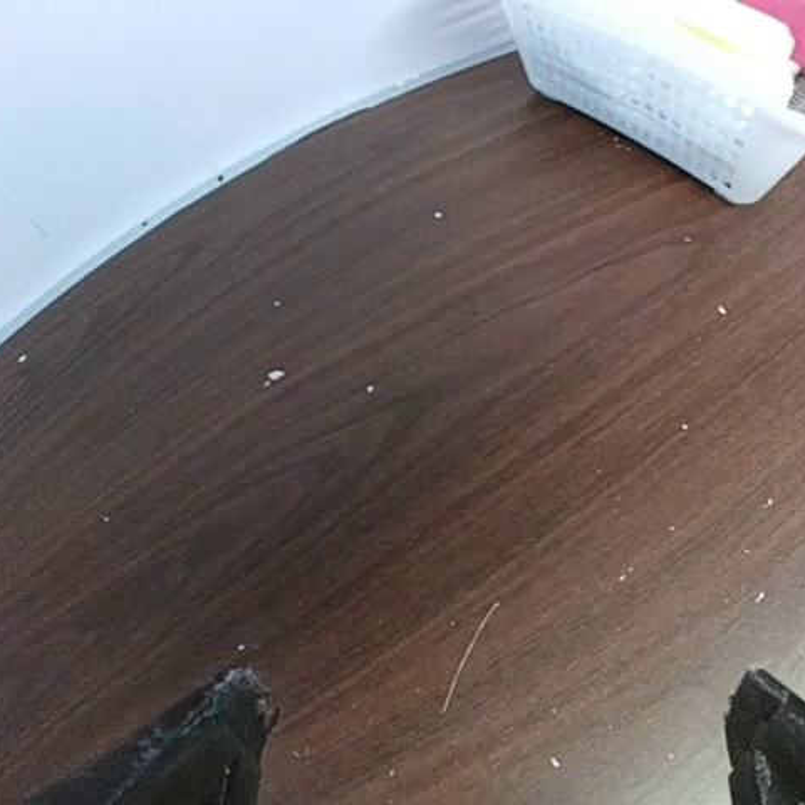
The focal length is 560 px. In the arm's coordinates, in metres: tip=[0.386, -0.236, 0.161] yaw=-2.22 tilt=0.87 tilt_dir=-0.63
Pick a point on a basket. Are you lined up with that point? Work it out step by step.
Basket: pixel (661, 96)
Where the gripper would land if it went straight down: (499, 688)
Gap right in the image ~ 0.101 m
Gap up in the image ~ 0.315 m
Image right, in the arm's axes = (cos(yaw), sin(yaw)) = (cos(-2.22), sin(-2.22)) = (-0.605, -0.797)
Image up, in the arm's axes = (-sin(yaw), cos(yaw)) = (0.797, -0.605)
Move = gap right * image right + gap up * image up = 0.101 * (-0.605, -0.797) + 0.315 * (0.797, -0.605) = (0.190, -0.271) m
New position = tip + move = (0.386, -0.236) + (0.190, -0.271) = (0.576, -0.507) m
Length of the move = sqrt(0.190**2 + (-0.271)**2) = 0.331 m
Lined up (within 0.02 m)? 0.331 >= 0.02, so no
